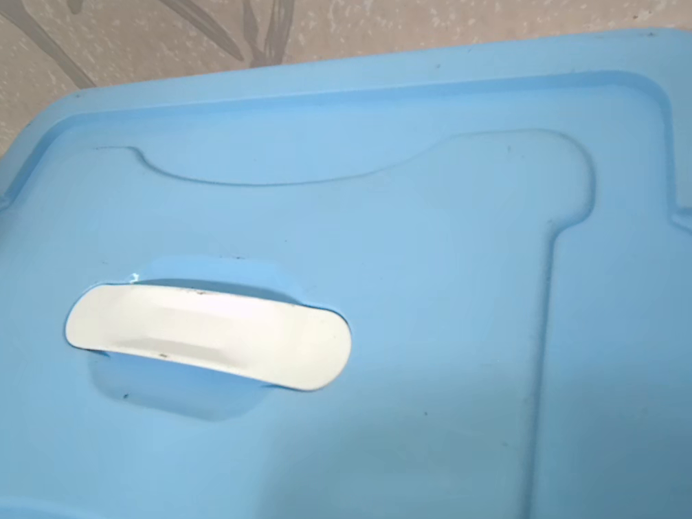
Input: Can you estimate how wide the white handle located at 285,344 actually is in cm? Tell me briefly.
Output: Best guess: 2.4 centimetres.
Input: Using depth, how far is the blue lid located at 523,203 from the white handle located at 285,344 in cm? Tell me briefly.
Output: Roughly 8.3 centimetres.
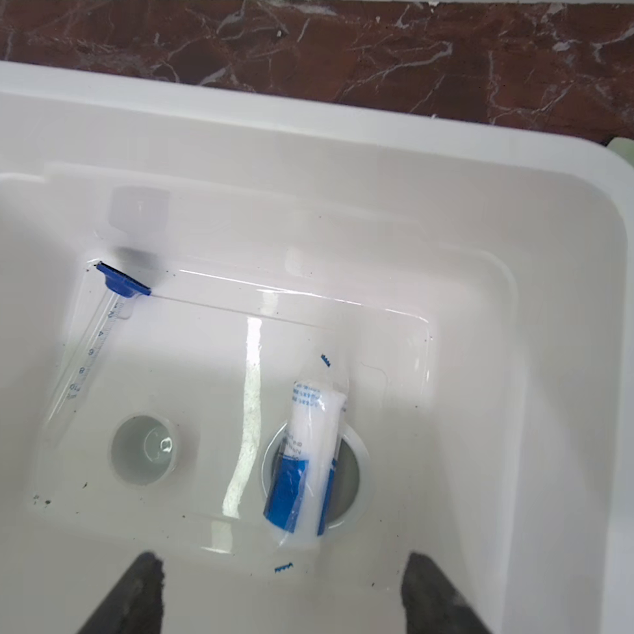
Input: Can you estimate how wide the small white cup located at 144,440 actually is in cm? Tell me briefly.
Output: Best guess: 4.3 centimetres.
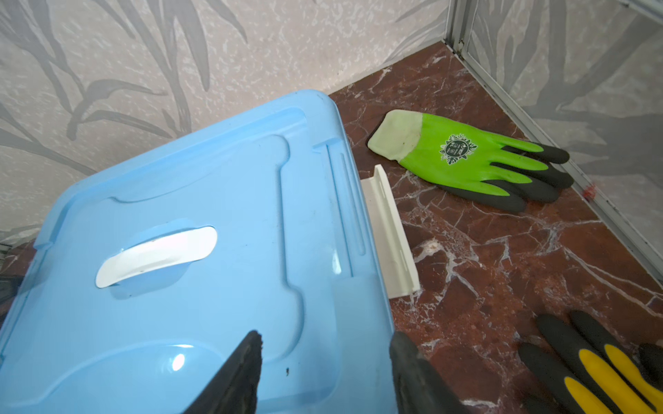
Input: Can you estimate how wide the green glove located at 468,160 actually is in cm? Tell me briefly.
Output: Best guess: 9.4 centimetres.
